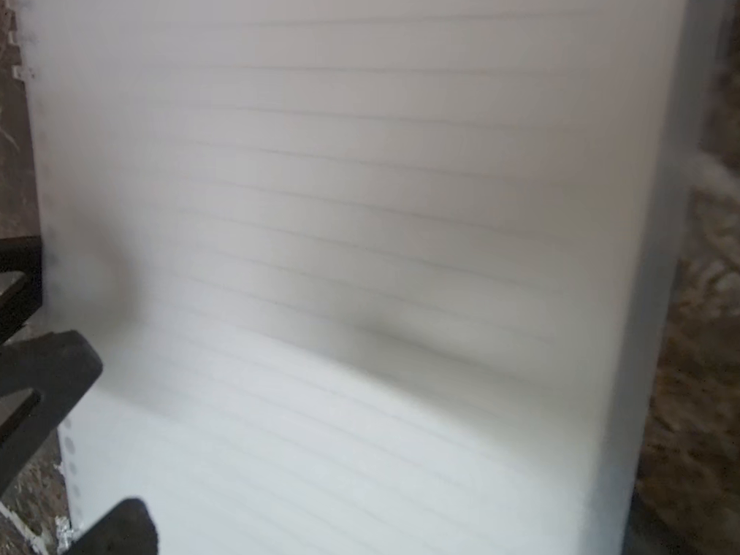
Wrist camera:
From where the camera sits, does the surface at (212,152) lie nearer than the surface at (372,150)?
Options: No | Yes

No

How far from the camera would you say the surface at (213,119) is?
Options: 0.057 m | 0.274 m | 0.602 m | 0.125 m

0.125 m

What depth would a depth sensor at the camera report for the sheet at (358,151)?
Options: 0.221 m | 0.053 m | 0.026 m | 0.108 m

0.108 m

